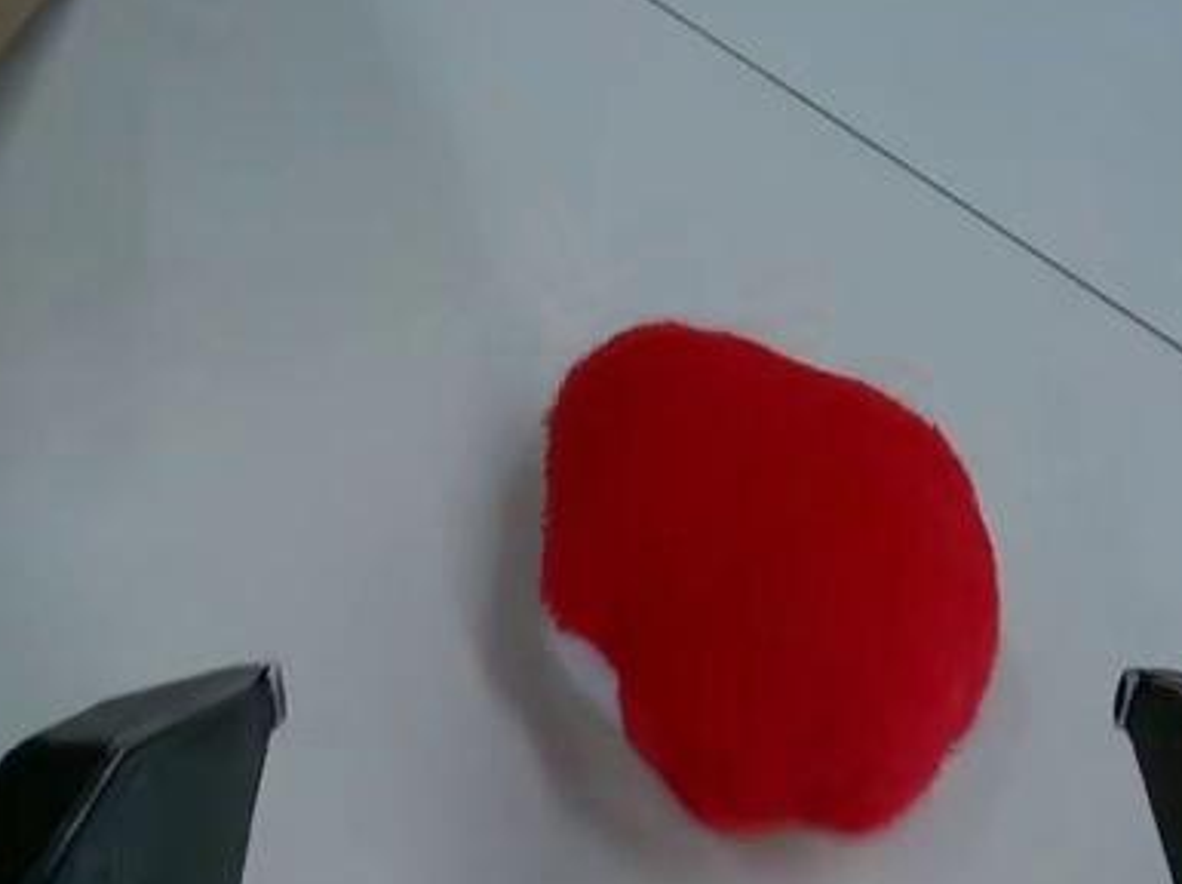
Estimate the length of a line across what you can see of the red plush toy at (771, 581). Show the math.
Actual size ≈ 6.3 cm
Edges: (541, 570), (998, 593)
Size in pixels = √((998 - 541)² + (593 - 570)²) = 458 px
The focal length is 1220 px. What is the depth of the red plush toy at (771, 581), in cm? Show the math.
Distance = focal length × actual size / size in pixels = 1220 × 6.3 / 458 = 16.8 cm
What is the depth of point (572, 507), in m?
0.164
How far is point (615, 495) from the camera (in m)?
0.161
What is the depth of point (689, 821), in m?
0.171
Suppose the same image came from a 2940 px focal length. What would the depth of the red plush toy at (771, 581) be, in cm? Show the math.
Distance = focal length × actual size / size in pixels = 2940 × 6.3 / 458 = 40.4 cm
